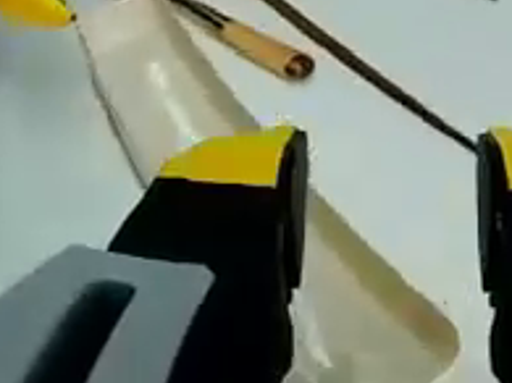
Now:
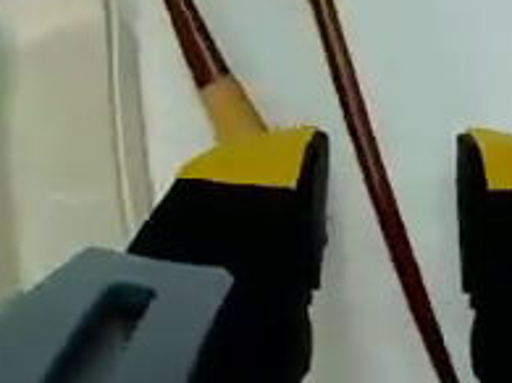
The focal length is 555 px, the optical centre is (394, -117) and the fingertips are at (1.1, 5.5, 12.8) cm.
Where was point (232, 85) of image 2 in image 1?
[243, 22]
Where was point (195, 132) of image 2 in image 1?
[230, 58]
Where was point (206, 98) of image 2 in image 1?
[232, 30]
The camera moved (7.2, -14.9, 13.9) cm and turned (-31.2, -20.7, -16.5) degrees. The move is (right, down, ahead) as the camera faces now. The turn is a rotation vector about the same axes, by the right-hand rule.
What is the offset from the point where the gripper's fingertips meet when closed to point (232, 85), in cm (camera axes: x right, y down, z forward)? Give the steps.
In image 1: (243, 22)
Lens distortion: large, but it mostly cancels out here
Corrected for the turn = (243, 22) rotated by (31.2, 20.7, 16.5) degrees = (460, -306)
Parallax in y = -306 - 85 = -391 px
Pixels from centre = -306 - (-117) = -189 px
Depth = (focal length · move down - pixels from centre · move ahead) / parallax = (555 · (-14.9) - (-189) · 13.9) / (-391) = (-8269.5 - (-2627.1)) / (-391) = -5642.4 / (-391) = 14.4 cm
Right of the camera ≈ -4.6 cm
Down from the camera ≈ 5.7 cm
Offset = (right, down, depth) - fingertips = (-4.6, 5.7, 14.4) - (1.1, 5.5, 12.8) = (-5.7, 0.2, 1.6) cm
Would closing now pinch that exact spot? no
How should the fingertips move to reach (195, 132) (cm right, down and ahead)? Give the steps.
In image 1: (230, 58)
Lens distortion: large, but it mostly cancels out here
Corrected for the turn = (230, 58) rotated by (31.2, 20.7, 16.5) degrees = (441, -275)
Parallax in y = -275 - 132 = -407 px
Pixels from centre = -275 - (-117) = -158 px
Depth = (focal length · move down - pixels from centre · move ahead) / parallax = (555 · (-14.9) - (-158) · 13.9) / (-407) = (-8269.5 - (-2196.2)) / (-407) = -6073.3 / (-407) = 14.9 cm
Right of the camera ≈ -6.1 cm
Down from the camera ≈ 7.6 cm
Offset = (right, down, depth) - fingertips = (-6.1, 7.6, 14.9) - (1.1, 5.5, 12.8) = (-7.2, 2.1, 2.1) cm
Would closing now pinch that exact spot? no
